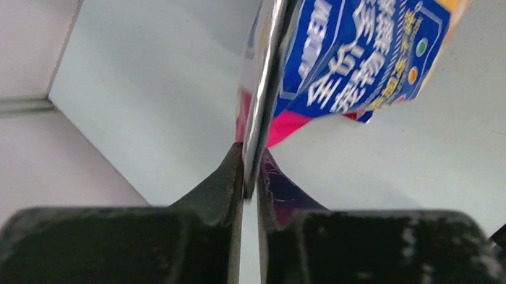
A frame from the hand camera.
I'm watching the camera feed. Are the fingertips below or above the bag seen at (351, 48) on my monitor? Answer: below
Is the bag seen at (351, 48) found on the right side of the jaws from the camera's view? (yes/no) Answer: yes
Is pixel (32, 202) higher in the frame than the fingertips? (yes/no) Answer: no
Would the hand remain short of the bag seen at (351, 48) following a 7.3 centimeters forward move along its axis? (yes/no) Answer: no
